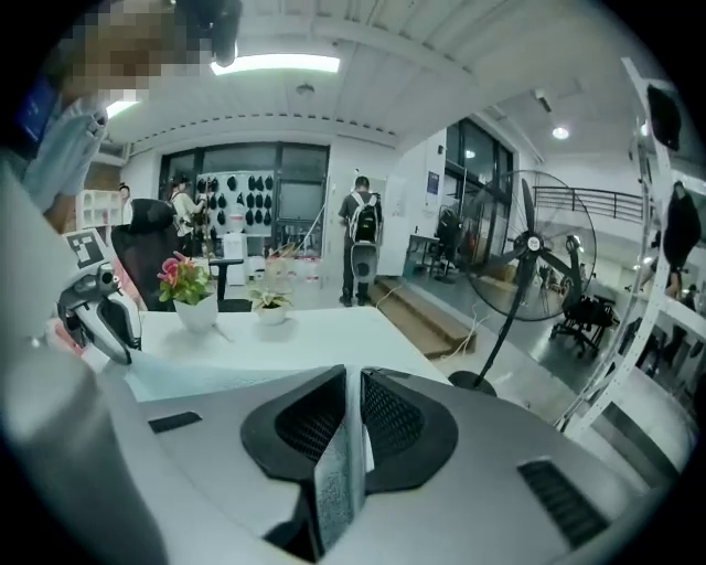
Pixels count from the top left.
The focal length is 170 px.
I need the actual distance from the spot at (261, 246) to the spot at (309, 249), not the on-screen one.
The distance is about 36.1 inches.

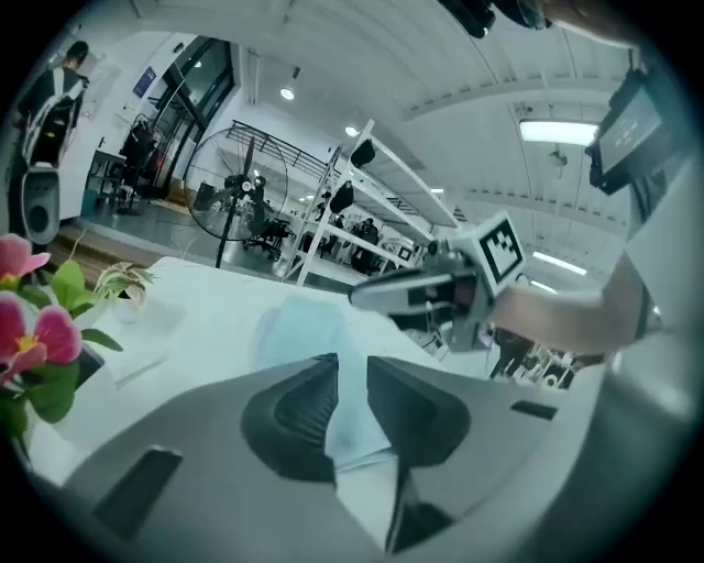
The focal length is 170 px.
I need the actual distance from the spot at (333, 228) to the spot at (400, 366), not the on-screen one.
The distance is about 50.5 inches.

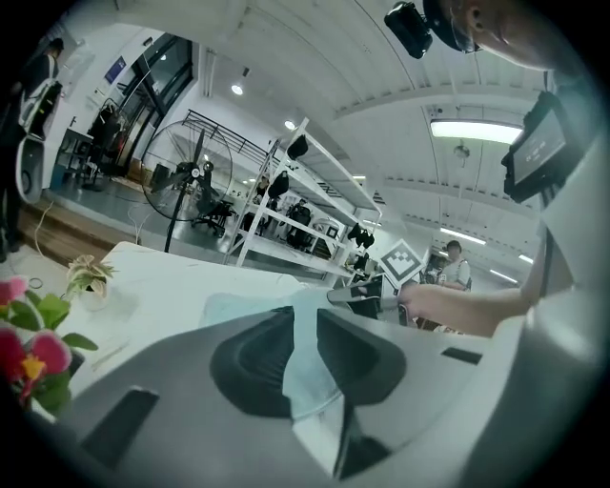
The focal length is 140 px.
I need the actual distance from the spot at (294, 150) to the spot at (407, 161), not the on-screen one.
The distance is about 87.9 inches.

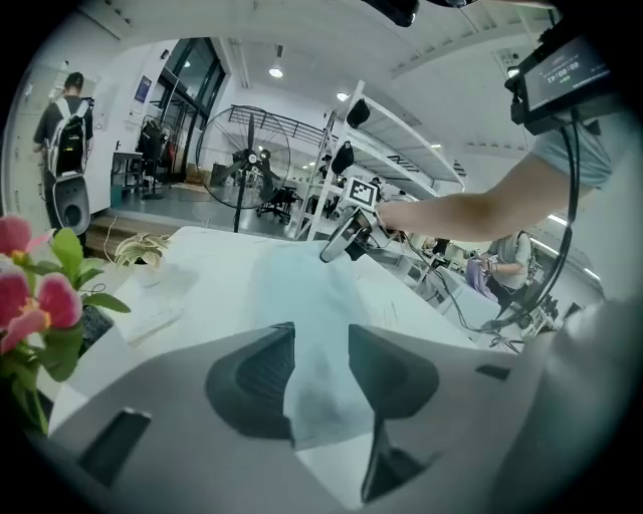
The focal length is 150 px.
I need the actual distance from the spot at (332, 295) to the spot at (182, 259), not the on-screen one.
The distance is about 12.4 inches.

